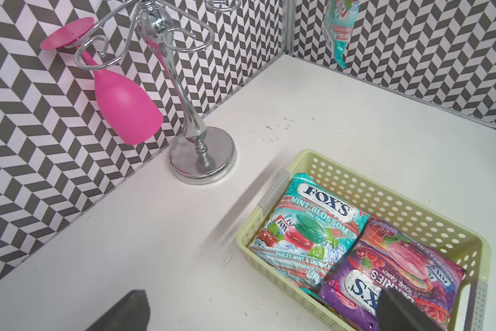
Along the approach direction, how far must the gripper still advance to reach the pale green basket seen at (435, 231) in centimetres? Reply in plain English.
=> Estimated 21.7 centimetres.
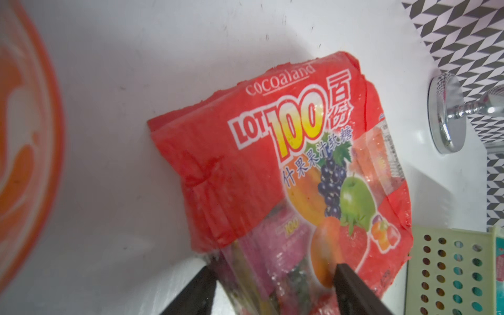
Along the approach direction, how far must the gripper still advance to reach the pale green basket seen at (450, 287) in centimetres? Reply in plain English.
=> Estimated 6.8 centimetres.
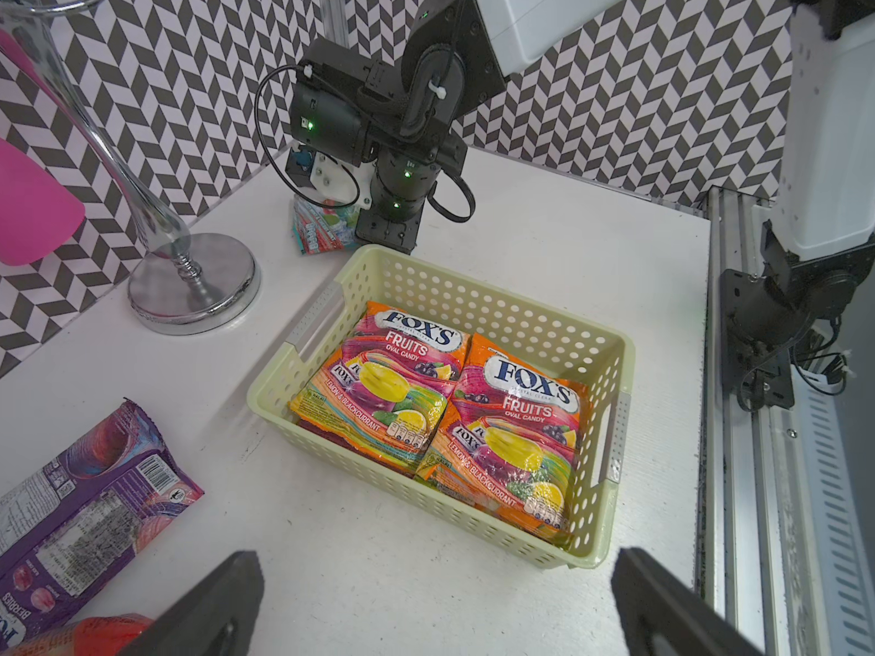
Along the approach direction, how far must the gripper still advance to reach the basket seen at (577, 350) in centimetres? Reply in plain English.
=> Estimated 27.6 centimetres.
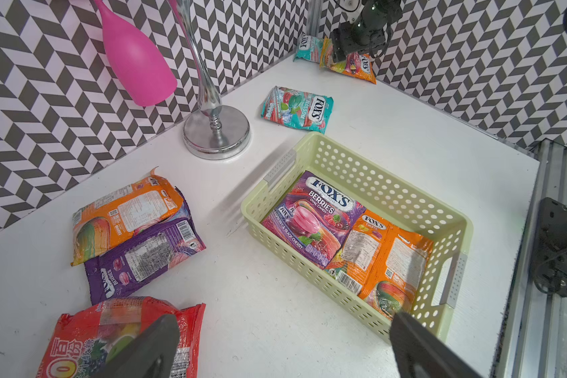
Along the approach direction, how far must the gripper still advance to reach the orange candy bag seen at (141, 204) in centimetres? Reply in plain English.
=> Estimated 25.3 centimetres.
